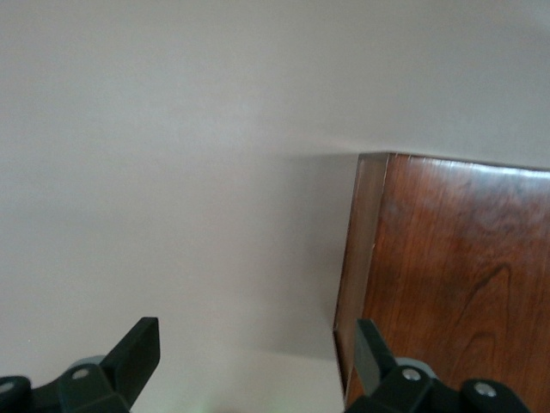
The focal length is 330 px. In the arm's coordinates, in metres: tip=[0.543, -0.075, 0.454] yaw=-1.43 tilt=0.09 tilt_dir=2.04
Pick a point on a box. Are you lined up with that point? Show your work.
Box: at (456, 275)
Going straight down, the gripper lands at: (292, 214)
Error right in the image ≈ 0.205 m
Error up in the image ≈ -0.049 m
Image right, in the arm's axes = (cos(yaw), sin(yaw)) = (cos(-1.43), sin(-1.43)) = (0.140, -0.990)
Image up, in the arm's axes = (-sin(yaw), cos(yaw)) = (0.990, 0.140)
Move = error right * image right + error up * image up = 0.205 * (0.140, -0.990) + (-0.049) * (0.990, 0.140) = (-0.020, -0.210) m
New position = tip + move = (0.543, -0.075) + (-0.020, -0.210) = (0.523, -0.285) m
Distance to move = sqrt((-0.020)^2 + (-0.210)^2) = 0.211 m
Lined up (within 0.02 m)? 0.211 >= 0.02, so no
